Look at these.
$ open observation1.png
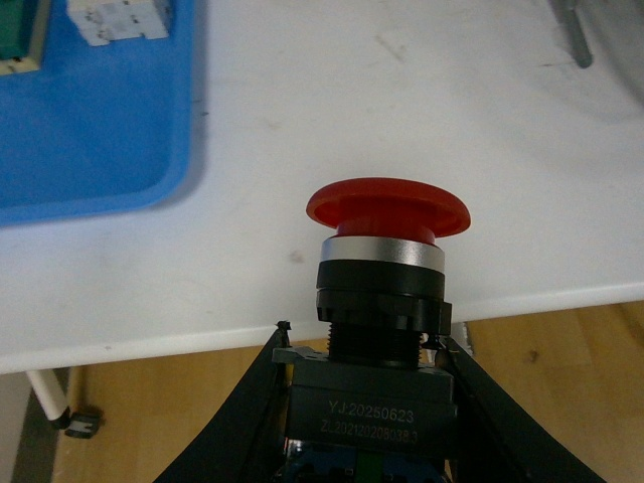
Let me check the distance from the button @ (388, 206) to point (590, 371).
I get 110.2 cm.
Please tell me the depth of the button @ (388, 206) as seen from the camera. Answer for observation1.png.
That's 8.3 cm.
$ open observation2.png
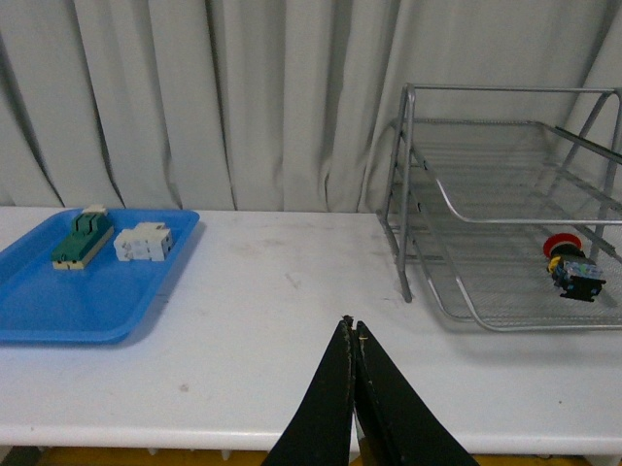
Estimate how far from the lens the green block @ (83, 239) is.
About 59.5 cm.
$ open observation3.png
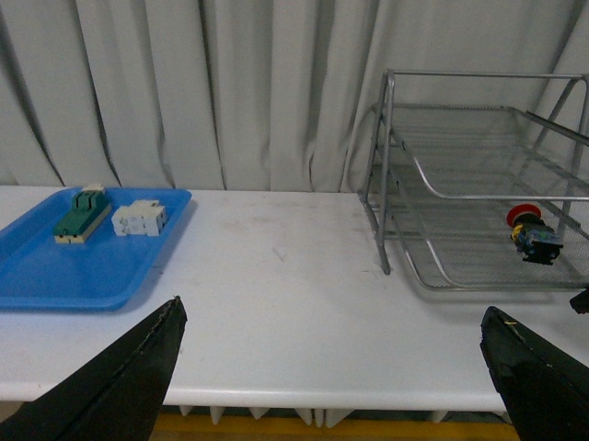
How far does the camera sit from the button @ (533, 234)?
Around 39.7 cm.
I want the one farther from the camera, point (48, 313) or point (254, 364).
point (48, 313)
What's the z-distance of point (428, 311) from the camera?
Looks like 46.4 cm.
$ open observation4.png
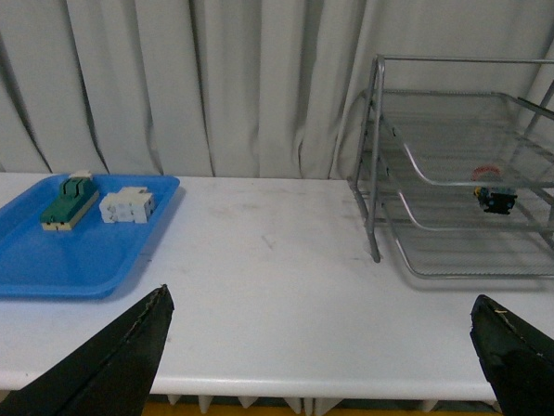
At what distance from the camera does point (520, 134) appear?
Approximately 66.3 cm.
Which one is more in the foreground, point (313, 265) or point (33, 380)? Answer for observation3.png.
The nearer one is point (33, 380).
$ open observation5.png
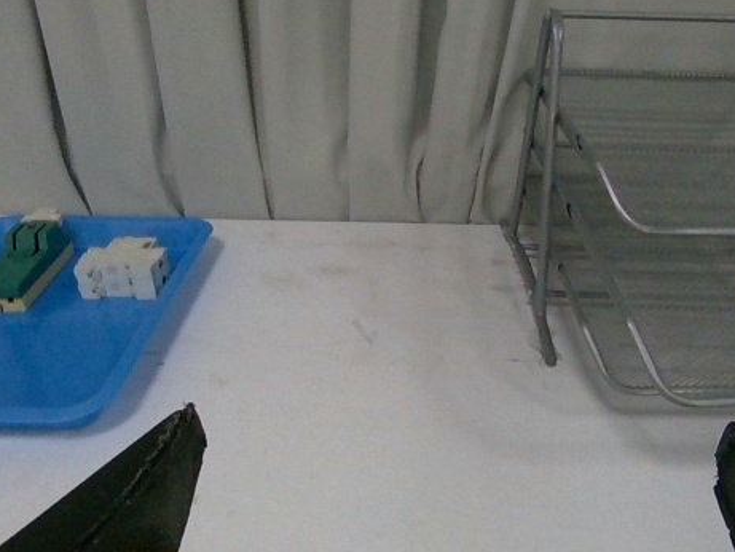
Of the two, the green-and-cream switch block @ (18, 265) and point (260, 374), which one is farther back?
The green-and-cream switch block @ (18, 265), I'd say.
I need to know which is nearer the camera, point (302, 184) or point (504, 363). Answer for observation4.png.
Looks like point (504, 363).
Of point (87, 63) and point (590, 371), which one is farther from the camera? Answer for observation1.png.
My answer is point (590, 371).
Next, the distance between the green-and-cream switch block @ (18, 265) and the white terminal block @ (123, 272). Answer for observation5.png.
About 10.8 cm, straight-line.
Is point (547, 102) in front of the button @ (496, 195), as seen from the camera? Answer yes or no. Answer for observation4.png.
no
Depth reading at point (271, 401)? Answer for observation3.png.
The camera is 35.7 cm from point (271, 401).
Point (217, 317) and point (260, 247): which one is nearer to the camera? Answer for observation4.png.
Should be point (217, 317).
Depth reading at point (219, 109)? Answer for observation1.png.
Somewhere near 33.4 cm.
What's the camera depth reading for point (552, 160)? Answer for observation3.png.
About 64.7 cm.
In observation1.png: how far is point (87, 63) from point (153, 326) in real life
Straight line: 25.1 cm.
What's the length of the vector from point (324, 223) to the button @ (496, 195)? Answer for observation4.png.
They're about 25.4 cm apart.
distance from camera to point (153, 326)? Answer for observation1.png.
Around 26.4 cm.
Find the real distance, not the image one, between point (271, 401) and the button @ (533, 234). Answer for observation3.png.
About 32.9 cm, straight-line.
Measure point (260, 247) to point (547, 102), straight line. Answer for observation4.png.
52.7 cm or so.
